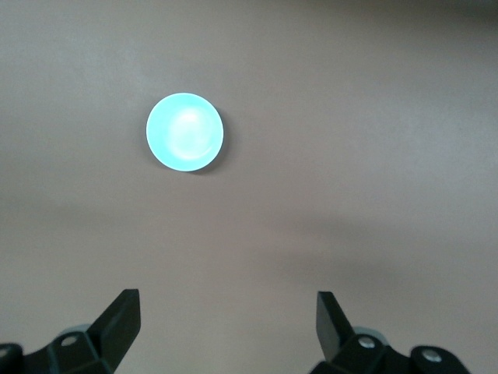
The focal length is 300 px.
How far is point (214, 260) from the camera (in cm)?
54.5
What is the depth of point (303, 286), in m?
0.555
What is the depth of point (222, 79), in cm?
50.0
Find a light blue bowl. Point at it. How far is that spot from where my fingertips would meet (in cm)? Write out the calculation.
Where the fingertips would meet: at (231, 298), depth ≈ 16.4 cm
Light blue bowl: at (184, 122), depth ≈ 49.9 cm
Forward = object depth - fingertip depth = 49.9 - 16.4 = 33.5 cm
Right of the fingertips ≈ -10.0 cm
Down from the fingertips ≈ -16.8 cm
Total distance = sqrt(forward^2 + right^2 + down^2) = sqrt(33.5^2 + (-10.0)^2 + (-16.8)^2) = 38.8 cm
